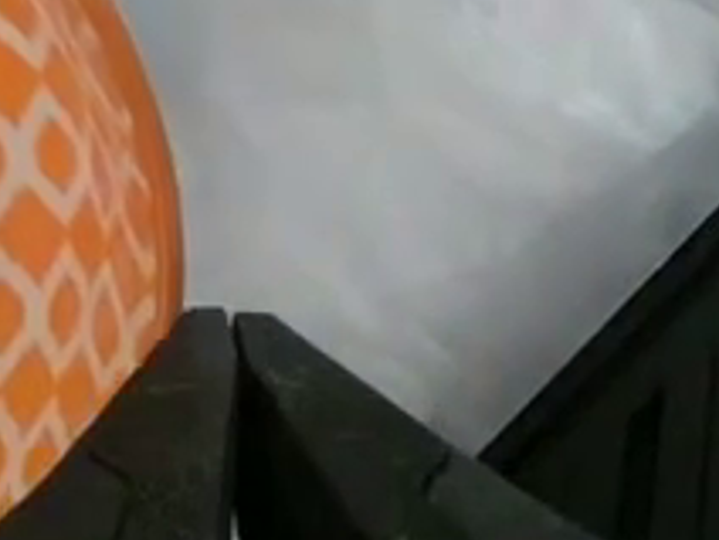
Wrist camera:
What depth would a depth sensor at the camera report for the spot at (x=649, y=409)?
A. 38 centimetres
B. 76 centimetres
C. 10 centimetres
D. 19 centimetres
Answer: D. 19 centimetres
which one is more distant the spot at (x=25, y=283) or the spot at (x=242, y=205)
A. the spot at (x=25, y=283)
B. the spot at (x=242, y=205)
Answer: B. the spot at (x=242, y=205)
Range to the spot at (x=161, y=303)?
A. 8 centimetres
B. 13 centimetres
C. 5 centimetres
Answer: B. 13 centimetres
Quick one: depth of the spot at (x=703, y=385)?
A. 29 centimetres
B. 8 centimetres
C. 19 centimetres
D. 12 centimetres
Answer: C. 19 centimetres
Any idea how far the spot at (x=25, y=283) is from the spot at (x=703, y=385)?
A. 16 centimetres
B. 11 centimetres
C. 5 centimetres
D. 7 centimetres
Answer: B. 11 centimetres
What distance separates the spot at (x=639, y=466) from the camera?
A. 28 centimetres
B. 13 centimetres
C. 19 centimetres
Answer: C. 19 centimetres
